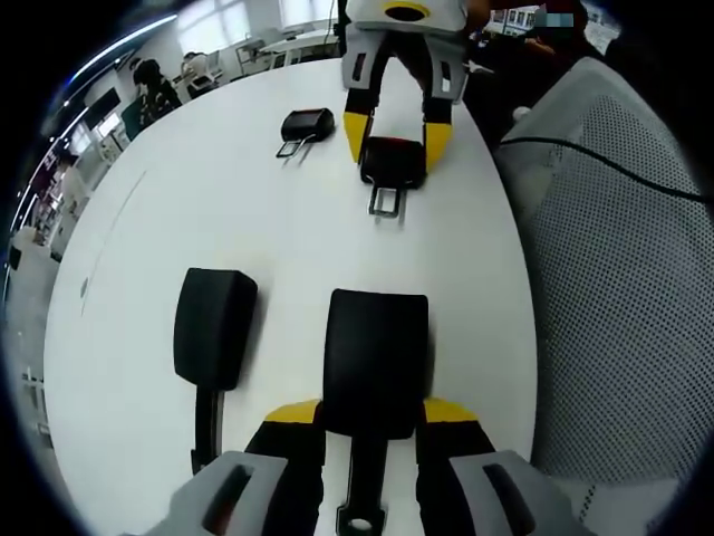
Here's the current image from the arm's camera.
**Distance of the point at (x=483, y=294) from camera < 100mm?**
no

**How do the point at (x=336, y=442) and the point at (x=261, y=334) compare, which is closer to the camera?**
The point at (x=336, y=442) is nearer.

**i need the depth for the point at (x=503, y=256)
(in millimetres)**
It's about 162mm away.

